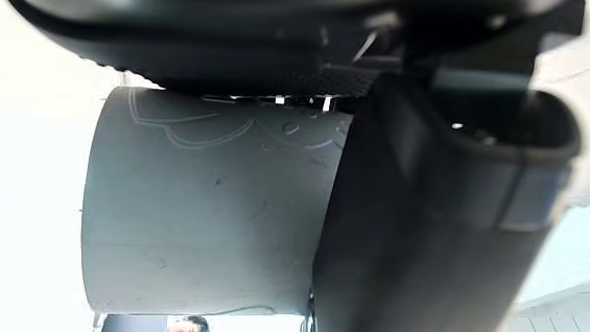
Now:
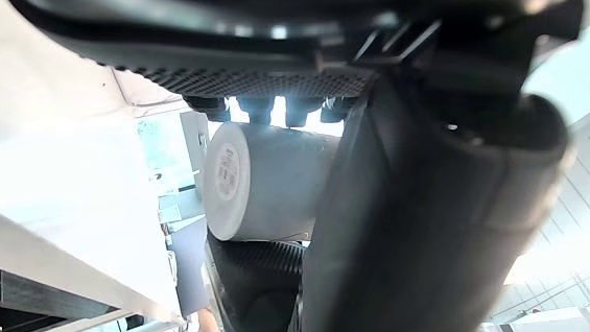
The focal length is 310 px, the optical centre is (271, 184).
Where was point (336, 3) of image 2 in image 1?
on the gripper
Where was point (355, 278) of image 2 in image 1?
on the gripper
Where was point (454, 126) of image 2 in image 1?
on the gripper
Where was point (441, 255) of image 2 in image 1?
on the gripper
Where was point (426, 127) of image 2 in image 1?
on the gripper
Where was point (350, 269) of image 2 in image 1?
on the gripper
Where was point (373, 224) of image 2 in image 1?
on the gripper
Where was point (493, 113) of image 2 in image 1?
on the gripper
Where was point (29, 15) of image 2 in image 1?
on the gripper
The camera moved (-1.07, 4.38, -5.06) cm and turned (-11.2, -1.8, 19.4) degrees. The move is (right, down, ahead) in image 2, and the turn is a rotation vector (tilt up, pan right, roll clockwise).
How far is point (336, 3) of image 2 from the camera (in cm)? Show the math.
In image 1: it moves with the camera, so can't triangulate
Depth by eye ≈ 4.2 cm
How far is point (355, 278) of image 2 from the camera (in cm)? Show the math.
In image 1: it moves with the camera, so can't triangulate
Depth by eye ≈ 6.1 cm
